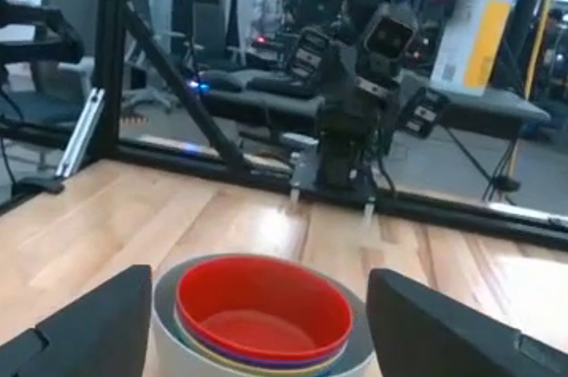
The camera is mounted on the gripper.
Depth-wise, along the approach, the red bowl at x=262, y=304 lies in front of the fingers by 257 mm.
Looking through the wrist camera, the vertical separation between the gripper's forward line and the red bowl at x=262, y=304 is 168 mm down.
